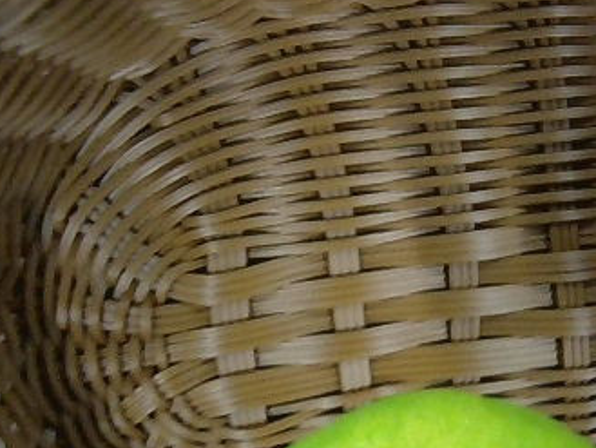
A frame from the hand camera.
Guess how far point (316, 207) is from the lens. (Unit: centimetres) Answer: 23.8 centimetres
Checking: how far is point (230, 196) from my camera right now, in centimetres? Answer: 23.8 centimetres
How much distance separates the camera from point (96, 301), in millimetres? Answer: 239 millimetres
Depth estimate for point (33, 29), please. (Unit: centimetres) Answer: 18.9 centimetres
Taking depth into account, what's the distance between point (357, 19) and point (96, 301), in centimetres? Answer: 10.6 centimetres
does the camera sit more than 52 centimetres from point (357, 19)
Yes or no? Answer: no
